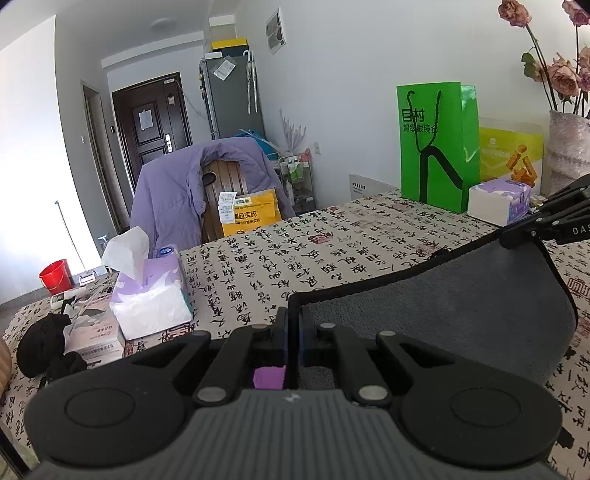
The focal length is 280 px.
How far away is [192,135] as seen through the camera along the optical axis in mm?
4176

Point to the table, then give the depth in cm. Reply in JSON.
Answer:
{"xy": [332, 251], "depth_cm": 45.6}

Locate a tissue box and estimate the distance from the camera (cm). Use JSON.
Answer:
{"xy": [148, 295], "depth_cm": 30.2}

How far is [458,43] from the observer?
0.607 metres

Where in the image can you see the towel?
(461, 314)

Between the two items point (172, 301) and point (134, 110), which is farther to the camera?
point (134, 110)

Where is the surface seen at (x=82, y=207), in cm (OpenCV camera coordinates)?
(-202.2, -36.3, 204.2)

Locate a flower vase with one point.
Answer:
(568, 148)

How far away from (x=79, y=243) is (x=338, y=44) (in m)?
2.760

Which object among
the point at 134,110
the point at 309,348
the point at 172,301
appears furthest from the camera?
the point at 134,110

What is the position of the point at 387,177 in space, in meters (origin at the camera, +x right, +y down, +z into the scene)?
(0.469, -0.339, 1.304)

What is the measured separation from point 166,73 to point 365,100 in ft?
13.074

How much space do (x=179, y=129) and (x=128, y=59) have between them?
161.9 centimetres

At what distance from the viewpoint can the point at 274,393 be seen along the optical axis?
0.059 m

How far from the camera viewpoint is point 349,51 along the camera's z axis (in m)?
1.168

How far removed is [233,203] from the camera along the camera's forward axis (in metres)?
0.770

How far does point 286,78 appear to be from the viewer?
1.992 metres

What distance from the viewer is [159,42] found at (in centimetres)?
307.7

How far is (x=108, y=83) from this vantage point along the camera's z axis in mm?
3199

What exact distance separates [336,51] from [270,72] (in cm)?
118.7
